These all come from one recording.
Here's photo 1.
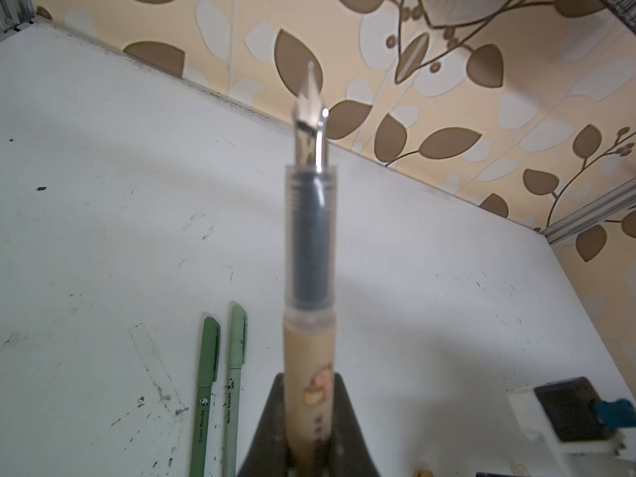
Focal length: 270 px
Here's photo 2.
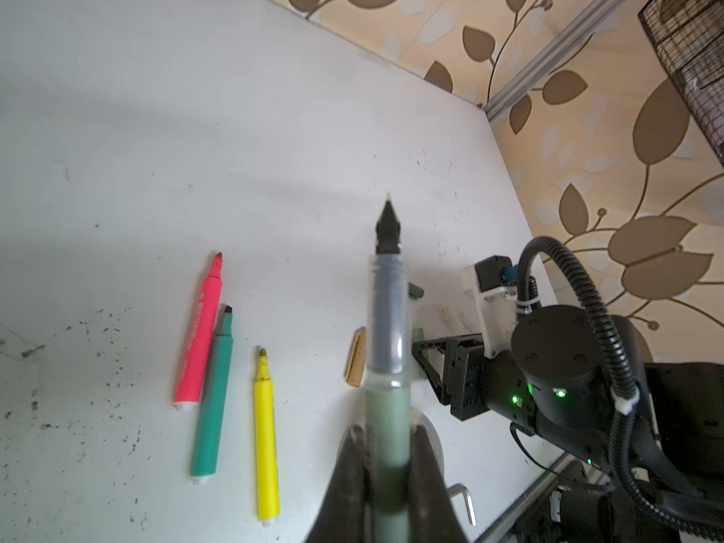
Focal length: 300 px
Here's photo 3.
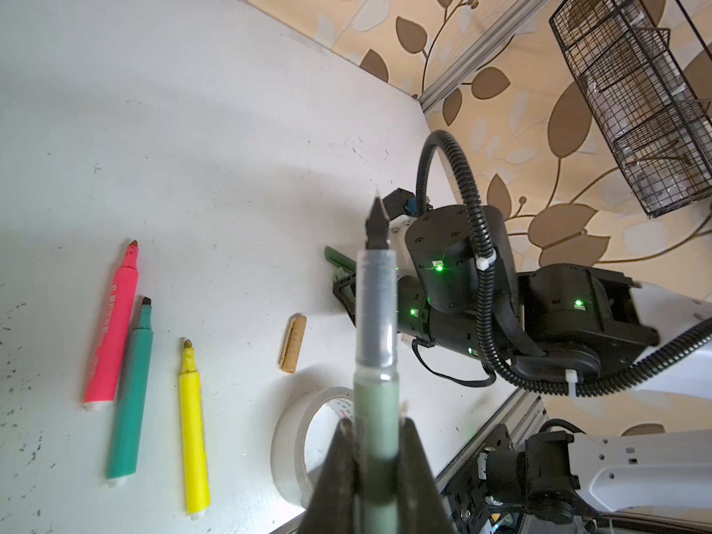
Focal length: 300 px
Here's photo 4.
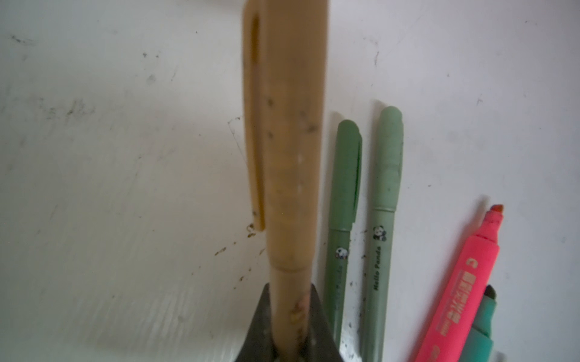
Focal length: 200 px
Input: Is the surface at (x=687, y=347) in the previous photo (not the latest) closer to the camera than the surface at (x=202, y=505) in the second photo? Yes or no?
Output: Yes
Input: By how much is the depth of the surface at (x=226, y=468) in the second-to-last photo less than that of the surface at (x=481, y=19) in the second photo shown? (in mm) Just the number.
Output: 320
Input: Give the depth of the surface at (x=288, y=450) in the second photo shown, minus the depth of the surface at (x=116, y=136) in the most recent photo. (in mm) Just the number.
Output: 158
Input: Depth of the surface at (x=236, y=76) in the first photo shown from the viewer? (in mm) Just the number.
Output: 470
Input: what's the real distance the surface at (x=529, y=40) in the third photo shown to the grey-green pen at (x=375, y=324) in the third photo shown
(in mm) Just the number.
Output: 847
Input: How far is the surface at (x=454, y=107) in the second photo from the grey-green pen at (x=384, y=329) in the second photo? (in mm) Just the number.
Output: 720
